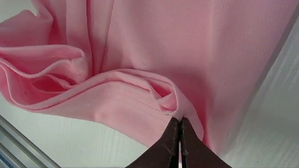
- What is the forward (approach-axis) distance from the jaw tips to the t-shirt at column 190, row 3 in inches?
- In the gripper's forward direction, the gap from the tips to the t-shirt at column 190, row 3 measures 2.4in.
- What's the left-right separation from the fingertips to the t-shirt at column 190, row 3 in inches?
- To be in line with the t-shirt at column 190, row 3, the fingertips should slide 0.3in to the right.
